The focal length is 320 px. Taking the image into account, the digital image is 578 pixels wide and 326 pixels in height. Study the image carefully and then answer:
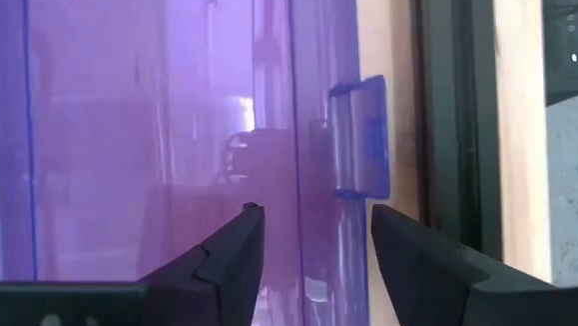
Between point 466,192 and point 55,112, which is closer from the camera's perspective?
point 466,192

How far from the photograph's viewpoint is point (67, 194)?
129 millimetres

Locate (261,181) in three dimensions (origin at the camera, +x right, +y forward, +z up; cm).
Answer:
(-1.1, 12.2, -0.7)

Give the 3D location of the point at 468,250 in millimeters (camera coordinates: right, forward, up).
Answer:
(40, 72, -19)

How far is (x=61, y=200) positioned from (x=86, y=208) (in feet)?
0.034

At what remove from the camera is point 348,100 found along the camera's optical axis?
11.9cm

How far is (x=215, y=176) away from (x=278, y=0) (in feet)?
0.238

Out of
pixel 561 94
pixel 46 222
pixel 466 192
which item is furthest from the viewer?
pixel 561 94

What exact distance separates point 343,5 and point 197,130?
0.074 m

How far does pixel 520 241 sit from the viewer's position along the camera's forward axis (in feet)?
0.360

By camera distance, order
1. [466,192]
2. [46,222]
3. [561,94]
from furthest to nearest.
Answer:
[561,94] > [46,222] > [466,192]

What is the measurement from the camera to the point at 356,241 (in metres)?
0.119

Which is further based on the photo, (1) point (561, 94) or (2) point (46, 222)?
(1) point (561, 94)

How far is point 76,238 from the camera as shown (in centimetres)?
12.9

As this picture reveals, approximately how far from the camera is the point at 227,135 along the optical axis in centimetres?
12.3

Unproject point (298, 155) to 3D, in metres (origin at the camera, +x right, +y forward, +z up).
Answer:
(0.004, 0.121, 0.003)

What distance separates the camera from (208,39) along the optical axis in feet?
0.409

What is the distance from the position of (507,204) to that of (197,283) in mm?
103

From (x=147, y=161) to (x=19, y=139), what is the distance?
52 mm

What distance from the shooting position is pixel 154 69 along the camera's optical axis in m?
0.126

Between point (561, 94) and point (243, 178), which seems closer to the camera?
point (243, 178)

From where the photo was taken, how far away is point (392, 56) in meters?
0.123

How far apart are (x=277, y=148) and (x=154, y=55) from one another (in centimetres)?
6.2
